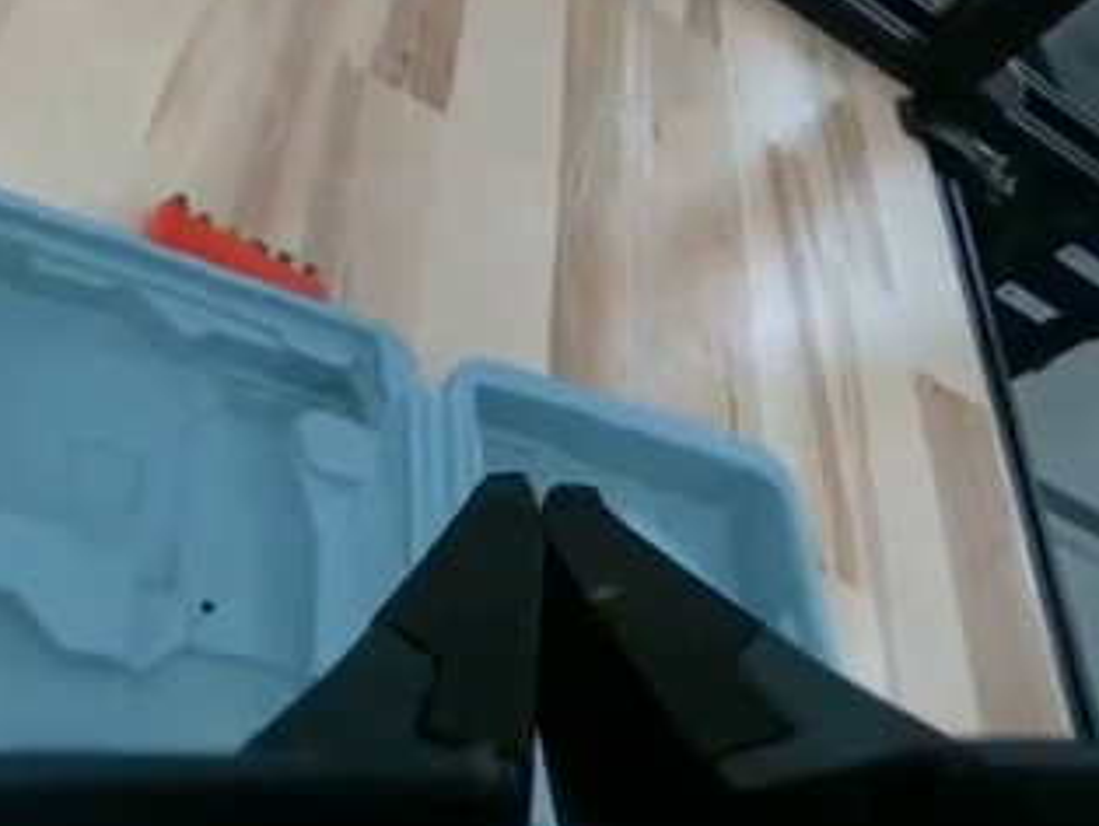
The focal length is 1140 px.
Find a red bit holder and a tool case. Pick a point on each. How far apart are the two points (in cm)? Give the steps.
Red bit holder: at (176, 225), depth ≈ 28.2 cm
Tool case: at (145, 467), depth ≈ 24.5 cm
Gap in the image plane ≈ 5.6 cm
Depth gap = 28.2 − 24.5 = 3.7 cm
Distance = √(gap in the image plane² + depth gap²) = √(5.6² + 3.7²) = 6.7 cm
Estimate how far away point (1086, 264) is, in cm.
67.1
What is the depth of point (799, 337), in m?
0.43
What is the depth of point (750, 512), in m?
0.34
